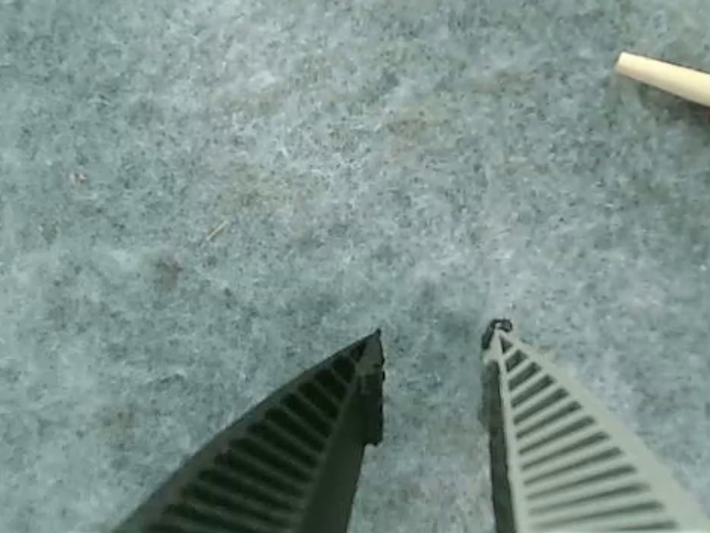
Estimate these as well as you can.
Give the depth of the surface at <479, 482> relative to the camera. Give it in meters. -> The depth is 0.127 m.
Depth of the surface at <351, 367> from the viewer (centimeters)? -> 11.7 cm.
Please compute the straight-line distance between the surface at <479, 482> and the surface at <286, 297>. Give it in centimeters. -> Around 5.0 cm, point to point.
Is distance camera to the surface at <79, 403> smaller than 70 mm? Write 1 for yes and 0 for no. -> 0
